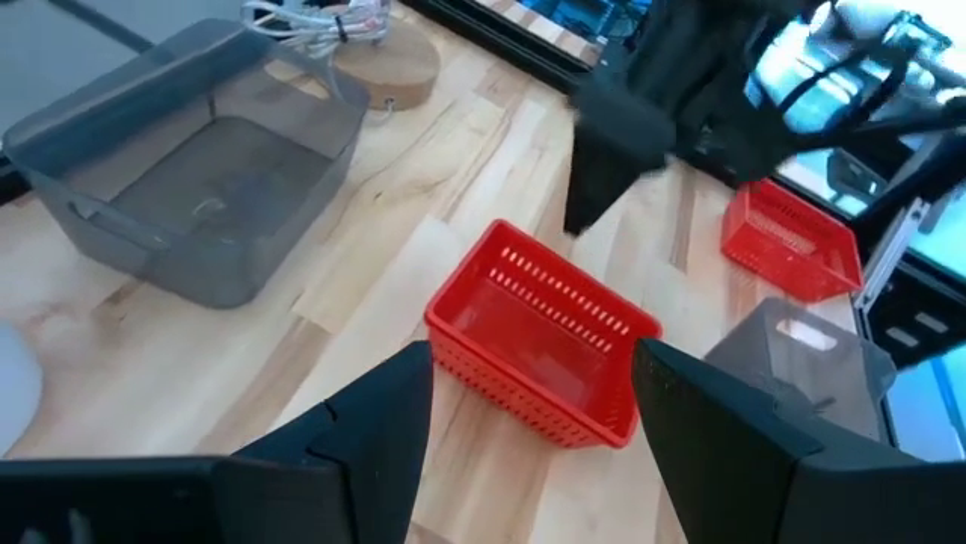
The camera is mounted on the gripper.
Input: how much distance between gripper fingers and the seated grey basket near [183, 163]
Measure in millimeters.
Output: Roughly 383 mm.
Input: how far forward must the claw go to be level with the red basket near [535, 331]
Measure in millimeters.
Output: Roughly 261 mm.
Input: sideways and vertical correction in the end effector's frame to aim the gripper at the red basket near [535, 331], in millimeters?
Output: Right by 27 mm and down by 120 mm.
